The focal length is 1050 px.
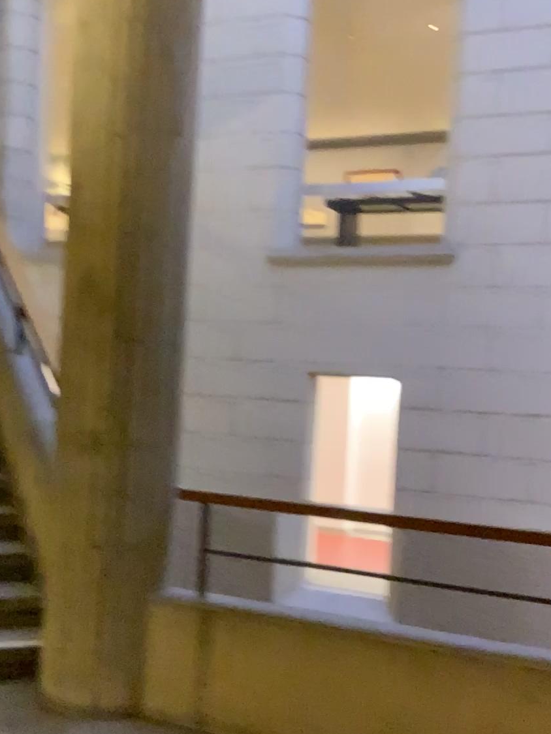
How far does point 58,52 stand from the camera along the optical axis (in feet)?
14.1

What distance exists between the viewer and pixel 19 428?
4.51 metres

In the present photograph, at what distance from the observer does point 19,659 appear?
182 inches

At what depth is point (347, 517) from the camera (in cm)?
403

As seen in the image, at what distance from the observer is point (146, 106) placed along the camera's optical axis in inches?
168

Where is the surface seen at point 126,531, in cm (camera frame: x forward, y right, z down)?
(423, -61, 67)

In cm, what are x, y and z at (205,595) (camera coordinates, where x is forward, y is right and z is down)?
(419, -28, 92)

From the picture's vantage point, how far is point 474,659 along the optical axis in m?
3.72

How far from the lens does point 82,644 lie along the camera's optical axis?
4.19 m

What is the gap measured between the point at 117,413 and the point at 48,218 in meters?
0.88

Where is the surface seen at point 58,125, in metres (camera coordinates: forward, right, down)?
(4.28, -0.90, -1.00)

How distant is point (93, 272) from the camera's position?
417cm

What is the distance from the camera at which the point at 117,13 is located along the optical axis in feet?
13.8
